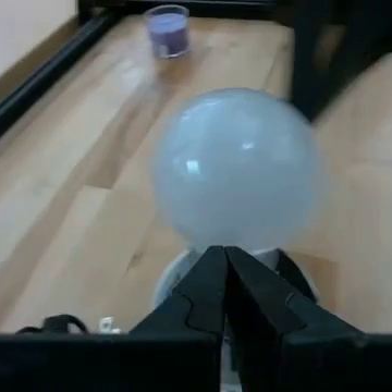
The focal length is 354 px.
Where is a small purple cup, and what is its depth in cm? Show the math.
Location: (167, 31)
Edges: (148, 33), (188, 29)
Size in pixels = √((188 - 148)² + (33 - 29)²) = 40 px
True size ≈ 4.7 cm
Depth = focal length × true size / size in pixels = 354 × 4.7 / 40 = 41.6 cm
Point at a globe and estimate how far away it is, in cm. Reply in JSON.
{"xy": [235, 164], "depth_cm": 12.0}
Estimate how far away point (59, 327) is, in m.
0.217
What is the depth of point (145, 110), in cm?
36.6
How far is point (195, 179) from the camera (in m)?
0.122
